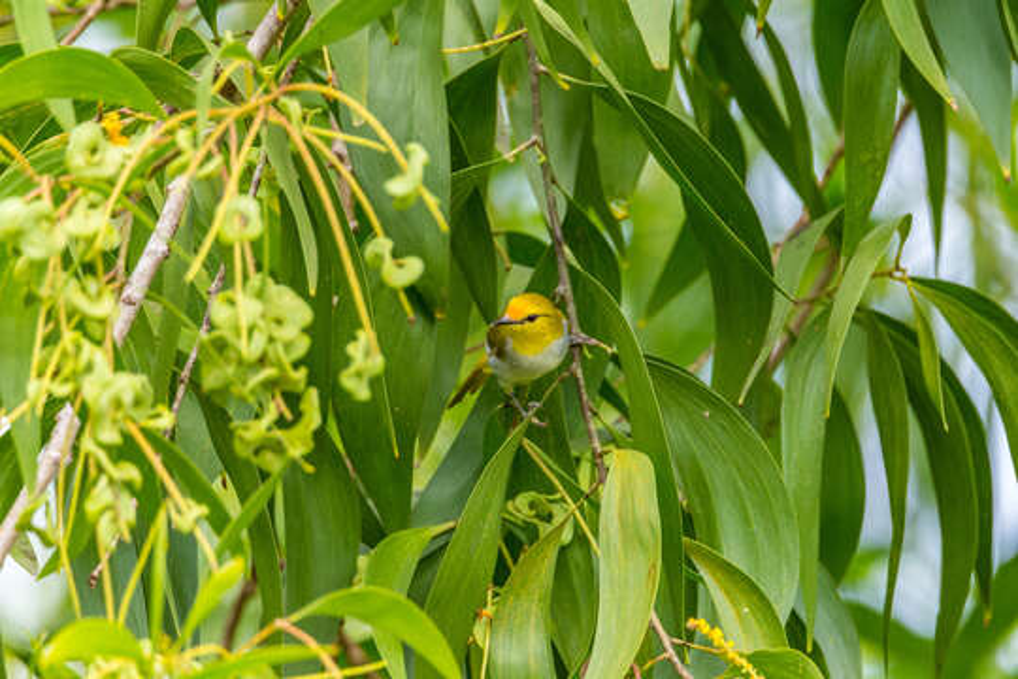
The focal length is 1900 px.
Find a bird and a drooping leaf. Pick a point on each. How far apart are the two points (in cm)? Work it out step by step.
Bird: pixel (521, 346), depth ≈ 143.9 cm
Drooping leaf: pixel (892, 451), depth ≈ 134.0 cm
Gap across the image ≈ 27.1 cm
Depth gap = 143.9 - 134.0 = 9.9 cm
Straight-line distance = √(gap across the image² + depth gap²) = √(27.1² + 9.9²) = 28.9 cm
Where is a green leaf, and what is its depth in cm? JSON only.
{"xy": [641, 432], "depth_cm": 112.6}
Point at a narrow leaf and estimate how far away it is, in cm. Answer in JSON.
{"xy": [738, 602], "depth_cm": 111.9}
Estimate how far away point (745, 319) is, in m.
1.335
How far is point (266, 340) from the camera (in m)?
0.803
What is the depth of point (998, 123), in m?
1.300
